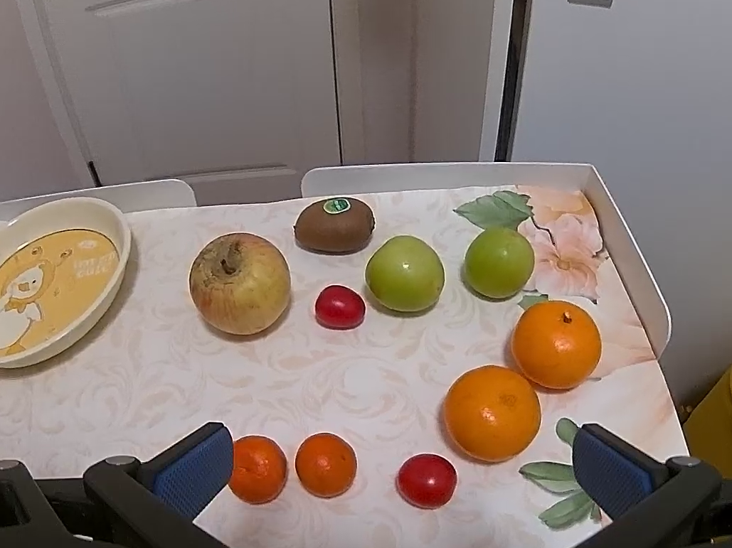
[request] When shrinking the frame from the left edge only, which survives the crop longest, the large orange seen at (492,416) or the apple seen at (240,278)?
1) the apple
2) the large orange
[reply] 2)
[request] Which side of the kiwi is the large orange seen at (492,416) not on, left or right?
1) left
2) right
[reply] 1)
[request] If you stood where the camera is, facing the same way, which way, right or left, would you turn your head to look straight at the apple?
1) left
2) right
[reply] 1)
